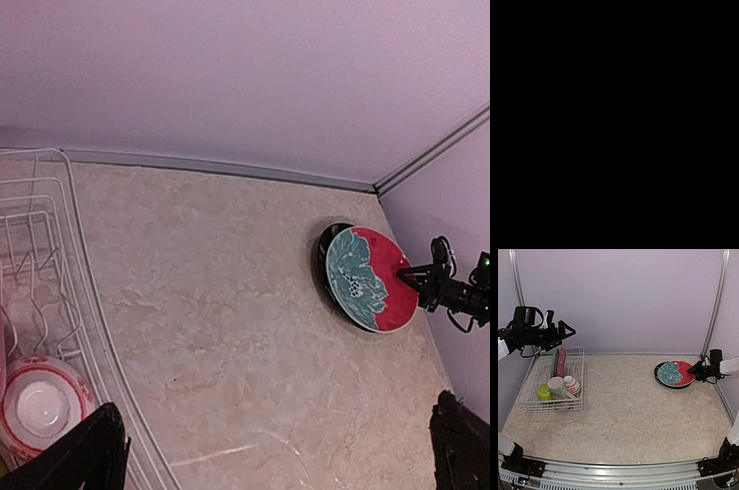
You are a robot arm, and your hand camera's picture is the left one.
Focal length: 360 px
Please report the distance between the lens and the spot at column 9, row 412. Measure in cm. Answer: 23.6 cm
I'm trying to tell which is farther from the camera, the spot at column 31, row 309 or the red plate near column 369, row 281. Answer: the red plate near column 369, row 281
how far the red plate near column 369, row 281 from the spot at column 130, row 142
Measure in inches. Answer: 19.4 in
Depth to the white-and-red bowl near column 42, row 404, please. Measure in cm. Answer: 25.0 cm
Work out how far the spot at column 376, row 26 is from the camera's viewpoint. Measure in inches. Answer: 16.3 in
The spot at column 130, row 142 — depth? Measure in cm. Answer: 52.4 cm
